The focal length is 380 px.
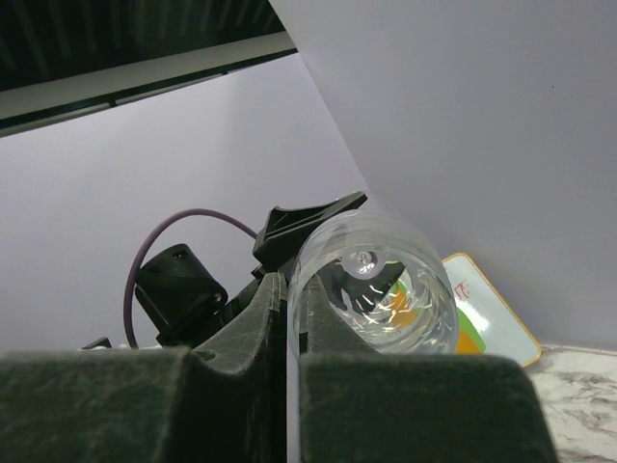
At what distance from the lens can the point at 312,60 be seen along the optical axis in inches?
41.44

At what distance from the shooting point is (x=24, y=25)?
79.05 inches

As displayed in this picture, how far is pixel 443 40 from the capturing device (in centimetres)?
70.4

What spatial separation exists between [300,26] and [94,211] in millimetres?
715

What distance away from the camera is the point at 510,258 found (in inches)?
31.86

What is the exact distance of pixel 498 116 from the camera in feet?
2.244

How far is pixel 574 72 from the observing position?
557 mm

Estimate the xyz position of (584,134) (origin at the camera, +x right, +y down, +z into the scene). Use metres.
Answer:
(0.428, -0.156, 0.584)

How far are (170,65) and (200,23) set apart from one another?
35.2 centimetres

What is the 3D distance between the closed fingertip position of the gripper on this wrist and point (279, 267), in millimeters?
114

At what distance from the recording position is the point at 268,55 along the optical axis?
2.963m

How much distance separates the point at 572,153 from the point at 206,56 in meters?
2.729

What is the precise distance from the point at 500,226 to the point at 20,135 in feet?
3.367

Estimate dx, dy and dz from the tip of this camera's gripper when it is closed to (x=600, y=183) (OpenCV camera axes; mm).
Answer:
(469, -100, 449)

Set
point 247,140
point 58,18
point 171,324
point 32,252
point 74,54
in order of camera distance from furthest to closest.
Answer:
point 74,54 > point 58,18 > point 247,140 > point 32,252 > point 171,324

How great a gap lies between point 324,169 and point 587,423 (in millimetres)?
776

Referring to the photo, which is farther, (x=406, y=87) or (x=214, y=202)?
(x=214, y=202)

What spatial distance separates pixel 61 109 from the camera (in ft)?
7.711

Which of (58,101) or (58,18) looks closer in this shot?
(58,18)

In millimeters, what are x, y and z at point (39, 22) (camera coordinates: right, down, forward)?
(-1485, -1153, 2037)

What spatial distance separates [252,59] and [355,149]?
2213mm

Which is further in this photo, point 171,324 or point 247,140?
point 247,140

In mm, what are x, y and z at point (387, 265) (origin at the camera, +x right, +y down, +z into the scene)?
(37, 15, 187)

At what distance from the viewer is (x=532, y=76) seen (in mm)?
606

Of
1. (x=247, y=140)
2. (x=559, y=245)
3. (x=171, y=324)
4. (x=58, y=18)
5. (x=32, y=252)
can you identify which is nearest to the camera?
(x=171, y=324)

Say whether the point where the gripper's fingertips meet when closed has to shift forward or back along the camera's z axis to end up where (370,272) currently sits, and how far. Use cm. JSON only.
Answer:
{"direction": "forward", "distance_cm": 3.9}

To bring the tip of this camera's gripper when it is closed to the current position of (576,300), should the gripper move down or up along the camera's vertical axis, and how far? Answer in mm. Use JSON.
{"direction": "down", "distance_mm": 109}
